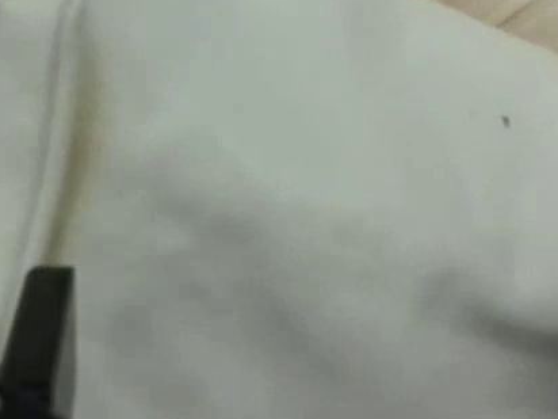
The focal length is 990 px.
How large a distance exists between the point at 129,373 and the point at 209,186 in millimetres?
36

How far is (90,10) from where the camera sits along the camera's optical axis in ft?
0.567

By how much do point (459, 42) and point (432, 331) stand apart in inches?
2.02

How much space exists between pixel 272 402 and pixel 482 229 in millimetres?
46

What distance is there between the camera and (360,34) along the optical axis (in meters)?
0.179

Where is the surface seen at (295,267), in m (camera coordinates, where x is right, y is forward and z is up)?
(0.003, 0.169, -0.010)

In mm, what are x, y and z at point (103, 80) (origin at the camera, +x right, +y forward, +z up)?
(-31, 171, 22)

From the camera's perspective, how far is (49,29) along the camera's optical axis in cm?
16.8

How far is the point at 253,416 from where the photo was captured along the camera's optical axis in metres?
0.172

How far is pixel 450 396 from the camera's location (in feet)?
0.562

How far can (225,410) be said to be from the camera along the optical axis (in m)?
0.172

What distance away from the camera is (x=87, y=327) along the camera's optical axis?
0.559ft

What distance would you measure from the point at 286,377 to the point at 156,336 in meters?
0.023

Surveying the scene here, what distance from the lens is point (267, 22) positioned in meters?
0.178

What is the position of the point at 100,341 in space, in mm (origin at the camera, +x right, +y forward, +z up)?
(-31, 171, -23)

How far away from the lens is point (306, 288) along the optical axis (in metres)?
0.169

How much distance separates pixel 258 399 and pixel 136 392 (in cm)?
2.1

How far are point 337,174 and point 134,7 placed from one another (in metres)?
0.047
